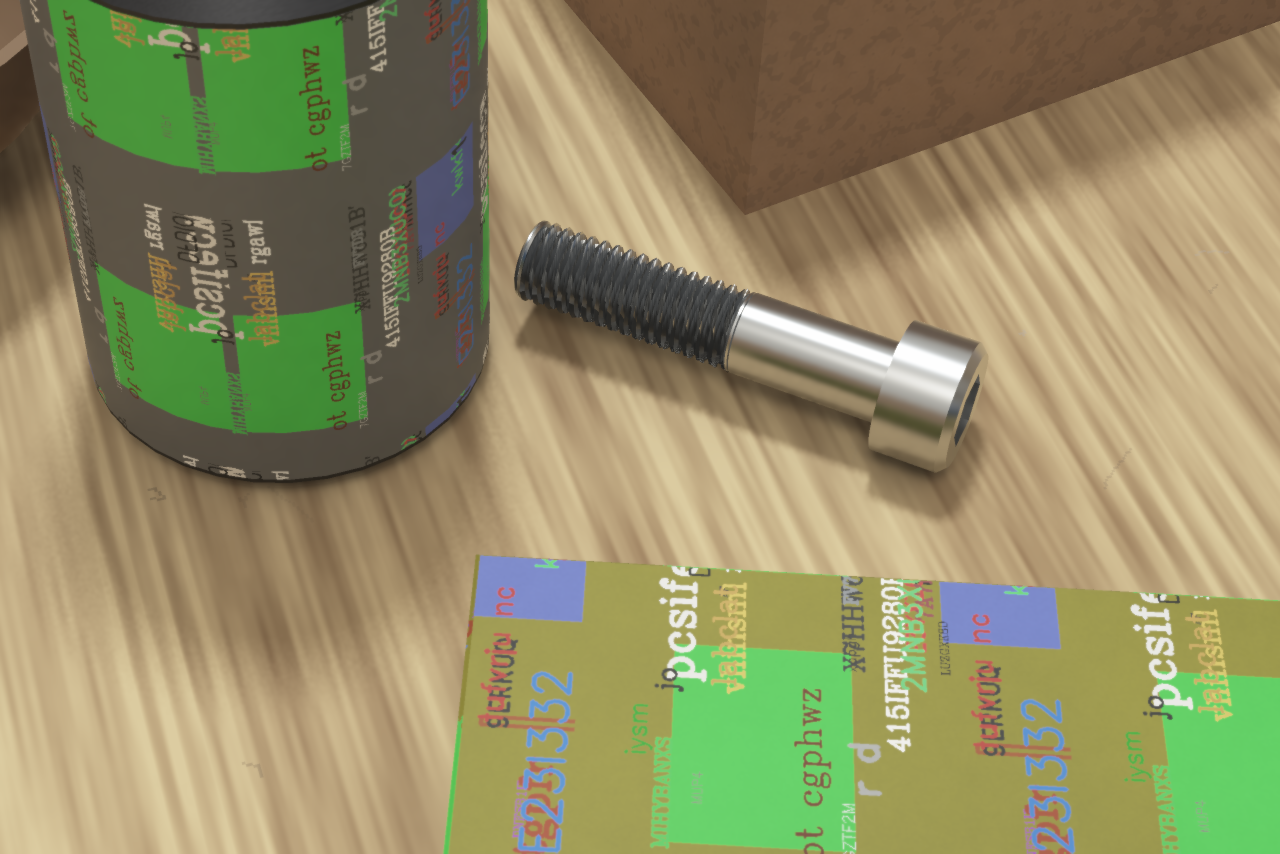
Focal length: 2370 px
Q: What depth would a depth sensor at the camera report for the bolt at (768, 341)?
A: It's about 0.425 m away.
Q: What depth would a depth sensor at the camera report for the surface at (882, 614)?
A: It's about 0.374 m away.
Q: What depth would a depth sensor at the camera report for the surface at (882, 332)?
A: It's about 0.453 m away.
